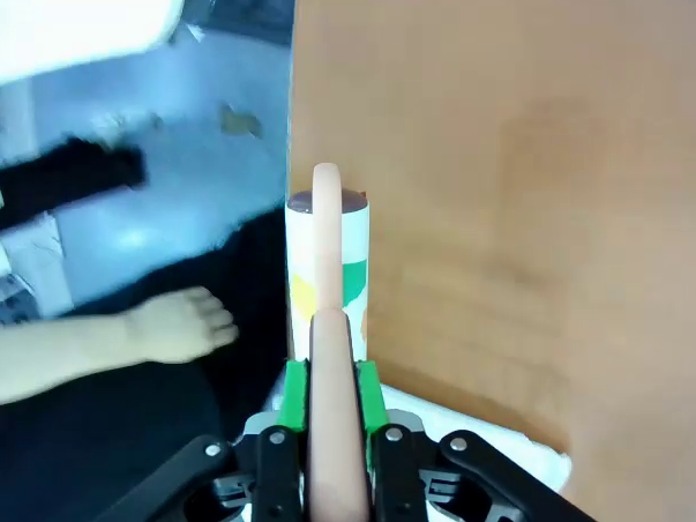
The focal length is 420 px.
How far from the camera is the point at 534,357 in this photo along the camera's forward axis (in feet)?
1.090

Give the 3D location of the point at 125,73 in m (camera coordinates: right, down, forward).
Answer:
(-1.012, -0.860, 1.589)

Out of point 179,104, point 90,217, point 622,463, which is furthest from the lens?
point 90,217

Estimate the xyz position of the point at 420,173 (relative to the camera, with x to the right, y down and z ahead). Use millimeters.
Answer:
(58, -70, 326)

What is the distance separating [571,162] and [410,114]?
5.02 inches

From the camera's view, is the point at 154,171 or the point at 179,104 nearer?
the point at 179,104

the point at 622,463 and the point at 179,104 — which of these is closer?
the point at 622,463

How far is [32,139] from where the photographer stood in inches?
93.46

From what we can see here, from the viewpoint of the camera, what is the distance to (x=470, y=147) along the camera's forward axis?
0.975ft

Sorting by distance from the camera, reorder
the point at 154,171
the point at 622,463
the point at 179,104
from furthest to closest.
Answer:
the point at 154,171 > the point at 179,104 > the point at 622,463

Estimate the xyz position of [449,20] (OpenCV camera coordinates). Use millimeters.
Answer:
(74, -176, 265)

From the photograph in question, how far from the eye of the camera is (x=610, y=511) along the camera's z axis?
0.338m

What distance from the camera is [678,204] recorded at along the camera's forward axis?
227mm

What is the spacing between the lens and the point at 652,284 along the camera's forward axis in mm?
256

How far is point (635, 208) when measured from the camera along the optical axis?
0.246 metres

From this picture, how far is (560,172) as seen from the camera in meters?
0.268

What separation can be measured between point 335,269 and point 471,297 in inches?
8.24

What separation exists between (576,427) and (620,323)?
11.9 cm

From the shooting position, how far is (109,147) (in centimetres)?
185.0

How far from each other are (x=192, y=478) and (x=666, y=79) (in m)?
0.325

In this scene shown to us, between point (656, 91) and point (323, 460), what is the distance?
0.952 ft

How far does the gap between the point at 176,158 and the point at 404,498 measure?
1759 mm

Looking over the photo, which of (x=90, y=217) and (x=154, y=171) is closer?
(x=154, y=171)
